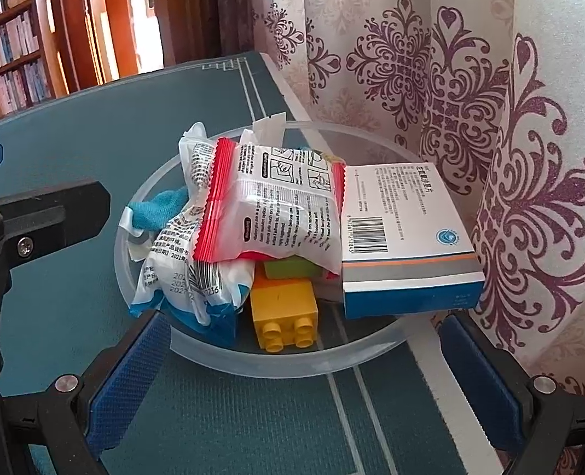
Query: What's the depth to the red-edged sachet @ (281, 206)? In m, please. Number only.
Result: 0.14
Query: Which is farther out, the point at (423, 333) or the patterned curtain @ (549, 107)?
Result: point at (423, 333)
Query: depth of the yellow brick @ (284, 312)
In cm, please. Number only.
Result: 16
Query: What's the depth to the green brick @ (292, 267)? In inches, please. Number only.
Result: 6
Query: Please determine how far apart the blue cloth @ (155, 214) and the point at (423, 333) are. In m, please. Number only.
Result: 0.17
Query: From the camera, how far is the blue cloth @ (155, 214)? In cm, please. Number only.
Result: 20
